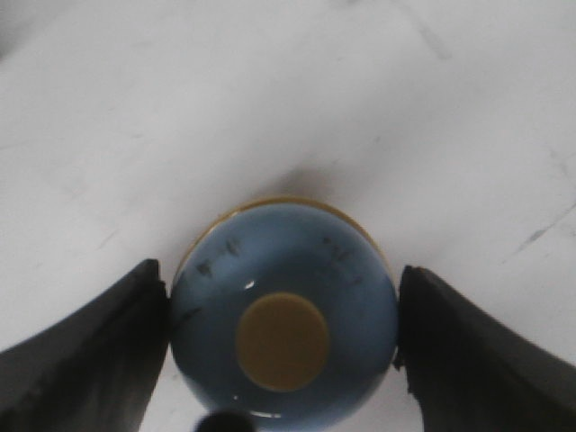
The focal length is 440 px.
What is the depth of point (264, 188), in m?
0.172
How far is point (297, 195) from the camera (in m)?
0.172
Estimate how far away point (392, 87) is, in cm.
17.6
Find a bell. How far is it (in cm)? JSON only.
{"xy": [283, 314], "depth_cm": 9.4}
